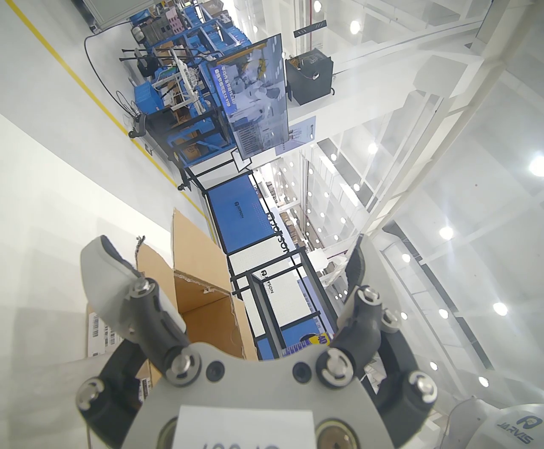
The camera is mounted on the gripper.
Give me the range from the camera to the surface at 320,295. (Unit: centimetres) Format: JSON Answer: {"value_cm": 106.2}
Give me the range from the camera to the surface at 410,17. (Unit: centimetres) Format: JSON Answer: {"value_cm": 526.7}
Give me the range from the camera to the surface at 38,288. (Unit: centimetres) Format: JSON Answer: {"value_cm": 25.5}
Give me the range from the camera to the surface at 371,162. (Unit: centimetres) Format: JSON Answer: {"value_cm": 728.7}
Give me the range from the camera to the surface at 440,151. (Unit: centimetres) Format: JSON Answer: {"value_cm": 575.4}
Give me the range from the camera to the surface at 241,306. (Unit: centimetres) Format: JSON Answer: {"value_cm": 65.6}
